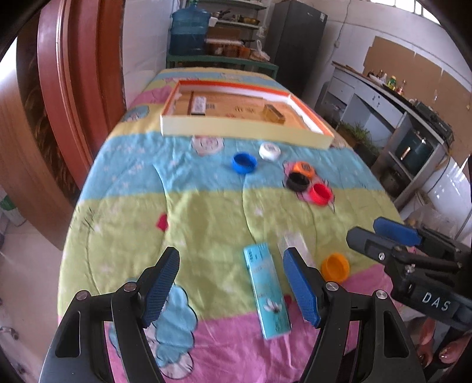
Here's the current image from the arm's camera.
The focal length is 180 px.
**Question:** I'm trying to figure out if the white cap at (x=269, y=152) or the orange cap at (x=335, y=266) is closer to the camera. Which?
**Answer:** orange cap

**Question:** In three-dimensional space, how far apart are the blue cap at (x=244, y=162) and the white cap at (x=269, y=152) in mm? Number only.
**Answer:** 42

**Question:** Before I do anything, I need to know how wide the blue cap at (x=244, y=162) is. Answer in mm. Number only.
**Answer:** 31

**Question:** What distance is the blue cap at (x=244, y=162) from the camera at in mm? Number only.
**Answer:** 229

